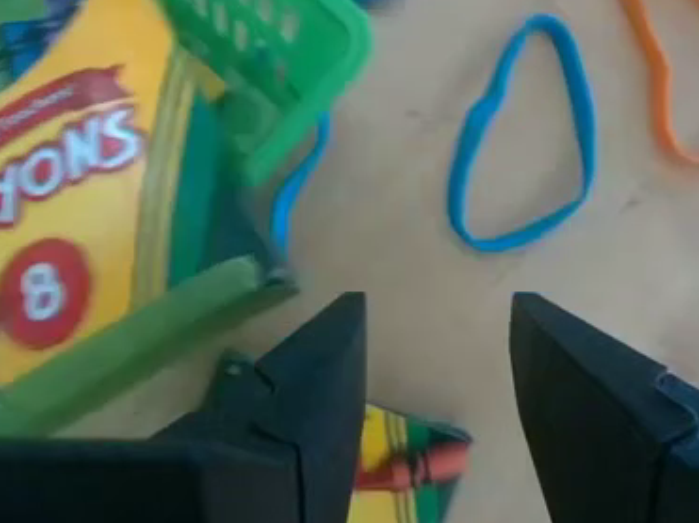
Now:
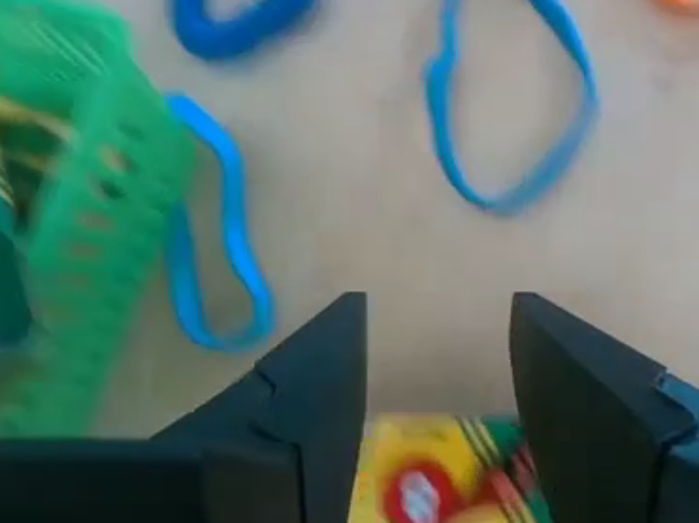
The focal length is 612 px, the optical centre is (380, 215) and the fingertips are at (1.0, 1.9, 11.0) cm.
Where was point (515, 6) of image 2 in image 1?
[553, 85]
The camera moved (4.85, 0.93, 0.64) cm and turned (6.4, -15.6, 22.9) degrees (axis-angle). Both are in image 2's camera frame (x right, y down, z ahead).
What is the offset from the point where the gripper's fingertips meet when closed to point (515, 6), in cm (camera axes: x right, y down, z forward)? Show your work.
Same point in image 1: (553, 85)
Lens distortion: small
Corrected for the turn = (553, 85) rotated by (-6.4, 15.6, -22.9) degrees = (681, 47)
Disparity in x = 681 - 515 = 166 px
Pixels from centre = 681 - 380 = 301 px
Depth = (focal length * move right - pixels from centre * move ahead) / disparity = (612 * 4.85 - 301 * 0.64) / 166 = (2968.2 - 192.64) / 166 = 2775.56 / 166 = 16.7 cm
Right of the camera = (x - centre x) * depth / focal length = (515 - 380) * 16.7 / 612 = 3.7 cm
Down from the camera = (y - centre y) * depth / focal length = (6 - 215) * 16.7 / 612 = -5.7 cm
Offset = (right, down, depth) - fingertips = (3.7, -5.7, 16.7) - (1.0, 1.9, 11.0) = (2.7, -7.6, 5.7) cm
Between the fingers? no
